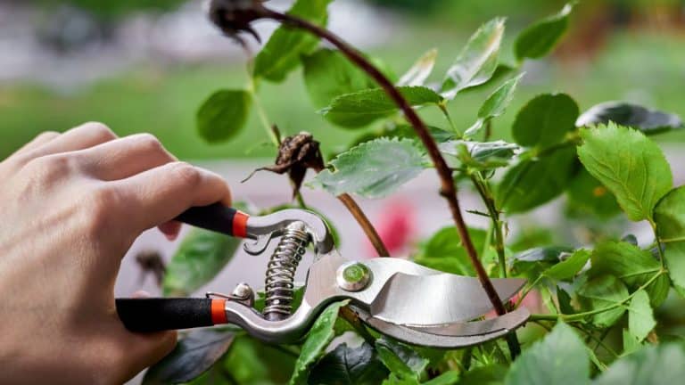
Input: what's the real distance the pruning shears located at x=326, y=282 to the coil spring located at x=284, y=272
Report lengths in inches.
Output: 0.7 inches
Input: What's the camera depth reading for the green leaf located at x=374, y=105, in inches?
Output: 17.9 inches
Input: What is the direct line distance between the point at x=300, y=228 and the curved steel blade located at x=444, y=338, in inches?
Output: 3.5 inches
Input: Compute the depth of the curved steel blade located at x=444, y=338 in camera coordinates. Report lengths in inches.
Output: 17.7 inches
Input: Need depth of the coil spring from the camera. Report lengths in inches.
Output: 19.0 inches
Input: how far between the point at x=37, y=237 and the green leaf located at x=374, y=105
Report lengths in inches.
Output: 5.7 inches
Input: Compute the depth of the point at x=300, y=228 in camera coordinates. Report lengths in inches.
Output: 19.8 inches
